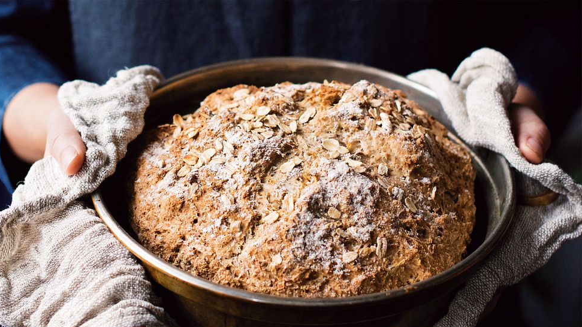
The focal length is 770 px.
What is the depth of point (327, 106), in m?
0.540
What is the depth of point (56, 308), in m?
0.483
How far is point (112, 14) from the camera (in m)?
0.714
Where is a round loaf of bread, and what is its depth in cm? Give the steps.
Location: (304, 190)
Edges: (132, 184), (471, 195)
Apparent size = sqrt((471 - 132)**2 + (195 - 184)**2) = 339 px
True size ~ 22.0 cm
Depth = focal length * true size / apparent size = 770 * 22.0 / 339 = 50.0 cm
